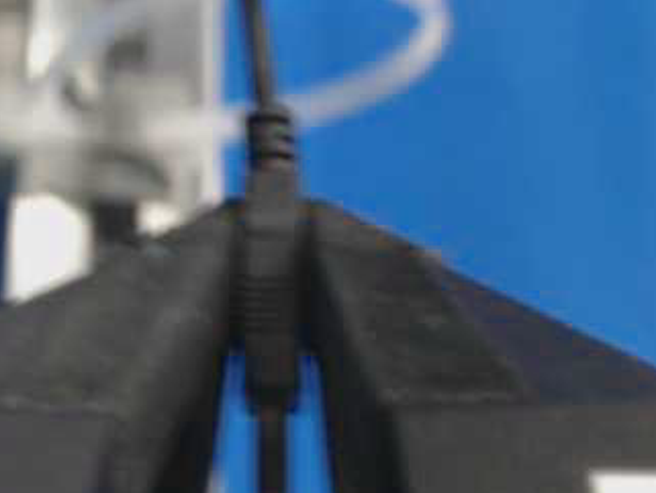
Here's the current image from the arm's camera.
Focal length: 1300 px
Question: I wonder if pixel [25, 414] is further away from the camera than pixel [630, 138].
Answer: no

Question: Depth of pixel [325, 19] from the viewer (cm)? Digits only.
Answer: 24.1

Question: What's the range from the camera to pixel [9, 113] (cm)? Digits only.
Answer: 18.3

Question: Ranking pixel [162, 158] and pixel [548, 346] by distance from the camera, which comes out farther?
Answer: pixel [162, 158]

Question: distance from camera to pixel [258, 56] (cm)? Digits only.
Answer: 17.0

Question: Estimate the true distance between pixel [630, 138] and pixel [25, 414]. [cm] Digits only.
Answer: 18.2

